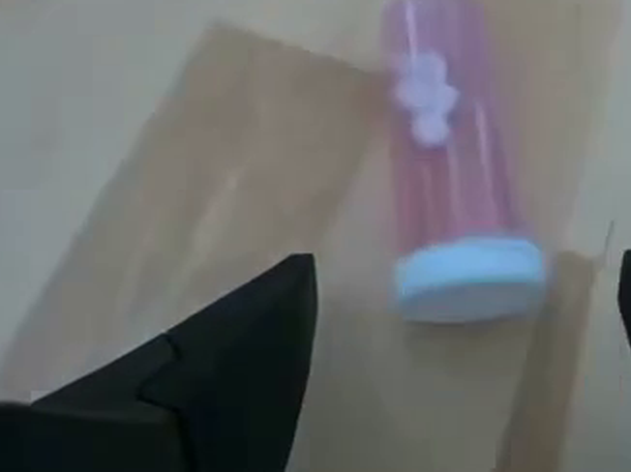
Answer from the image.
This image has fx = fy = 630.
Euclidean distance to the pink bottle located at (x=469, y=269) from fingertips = 0.2 centimeters.
